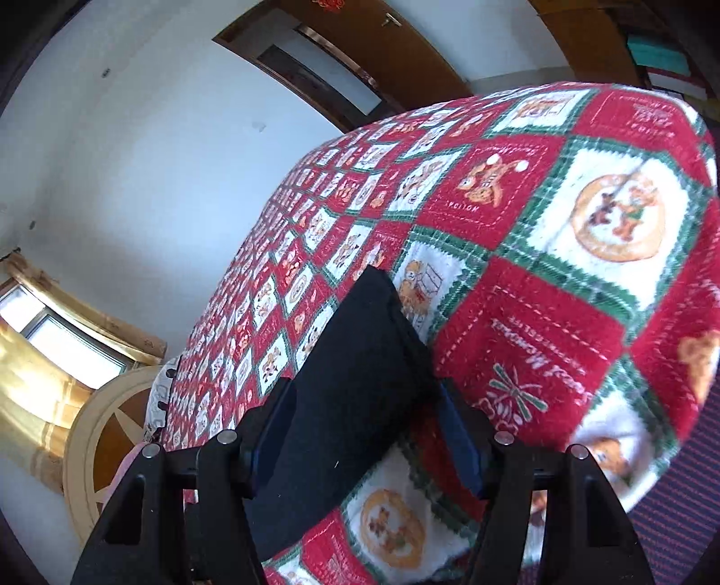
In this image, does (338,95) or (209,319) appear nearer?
(209,319)

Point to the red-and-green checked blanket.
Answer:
[562, 279]

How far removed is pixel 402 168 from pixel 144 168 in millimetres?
2468

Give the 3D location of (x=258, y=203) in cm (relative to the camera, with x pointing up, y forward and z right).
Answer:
(92.8, 215.9, -89.9)

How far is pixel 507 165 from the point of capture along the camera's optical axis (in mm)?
147

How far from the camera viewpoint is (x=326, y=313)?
0.30 metres

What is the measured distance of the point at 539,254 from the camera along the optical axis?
4.10 inches

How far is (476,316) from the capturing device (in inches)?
4.86

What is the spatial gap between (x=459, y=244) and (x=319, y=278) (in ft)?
0.83

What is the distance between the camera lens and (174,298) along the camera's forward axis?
2.14 meters

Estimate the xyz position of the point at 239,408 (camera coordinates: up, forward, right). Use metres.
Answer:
(-0.169, 0.421, -0.212)

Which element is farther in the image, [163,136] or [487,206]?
[163,136]

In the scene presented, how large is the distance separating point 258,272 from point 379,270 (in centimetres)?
57.2

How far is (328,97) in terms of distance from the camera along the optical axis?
2.95 m

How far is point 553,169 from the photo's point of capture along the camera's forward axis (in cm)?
11.1

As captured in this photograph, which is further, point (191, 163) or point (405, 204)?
point (191, 163)

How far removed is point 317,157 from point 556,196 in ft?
3.36

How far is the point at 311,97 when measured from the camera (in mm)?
1892
